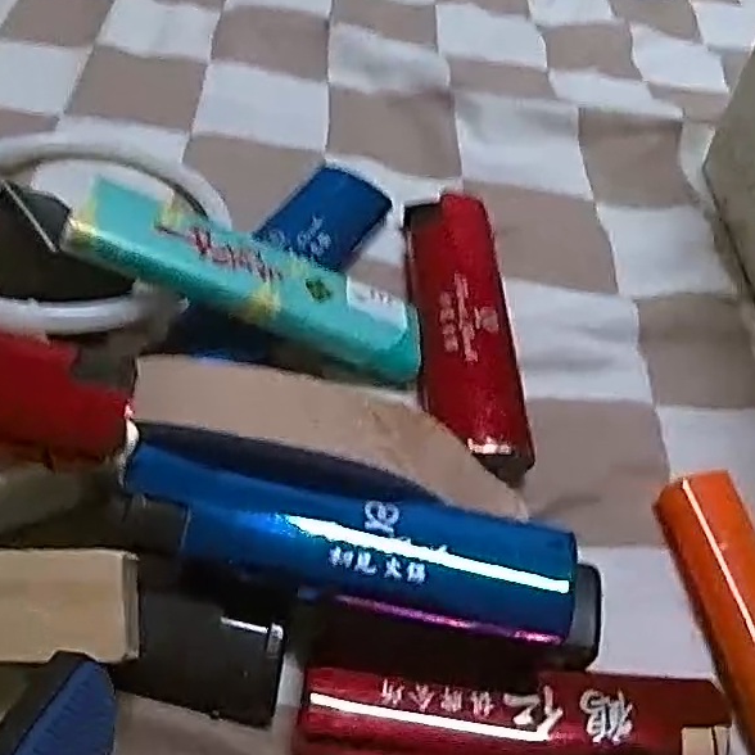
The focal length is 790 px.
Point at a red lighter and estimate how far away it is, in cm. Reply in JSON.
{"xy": [455, 274], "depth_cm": 18.6}
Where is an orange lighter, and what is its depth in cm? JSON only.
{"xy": [754, 628], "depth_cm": 15.2}
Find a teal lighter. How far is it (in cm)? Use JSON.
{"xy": [156, 239], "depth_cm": 14.7}
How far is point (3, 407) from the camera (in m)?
0.121
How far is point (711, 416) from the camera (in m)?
0.190
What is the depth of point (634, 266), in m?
0.212
